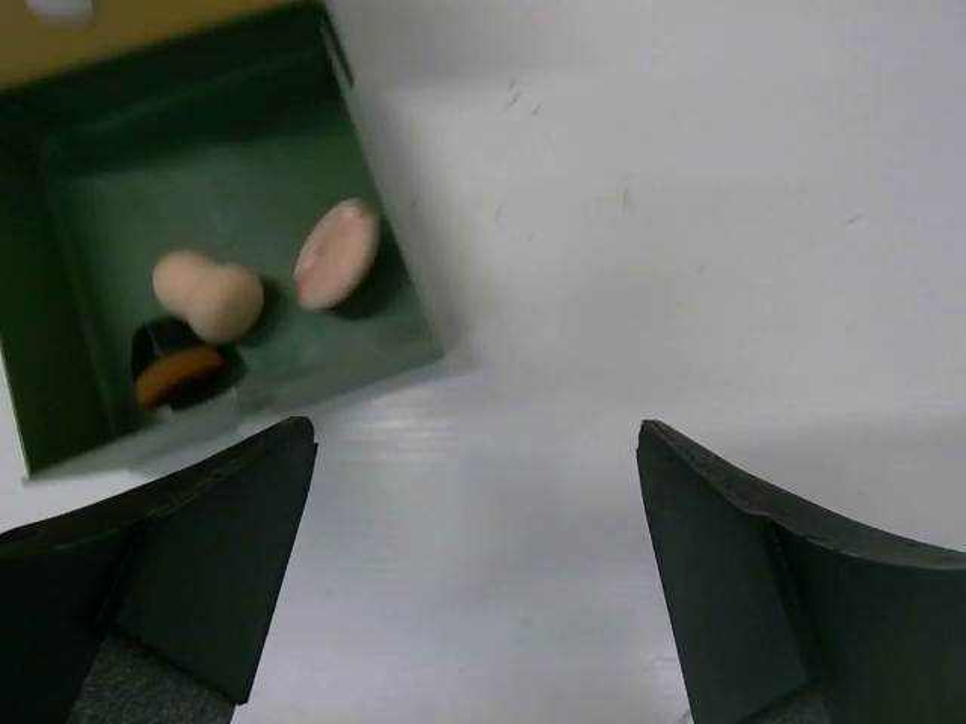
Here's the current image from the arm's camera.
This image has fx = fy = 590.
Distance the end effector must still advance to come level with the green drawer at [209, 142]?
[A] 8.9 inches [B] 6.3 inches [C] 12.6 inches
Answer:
A
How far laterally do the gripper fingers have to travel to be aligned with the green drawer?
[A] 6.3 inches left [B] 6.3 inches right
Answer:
A
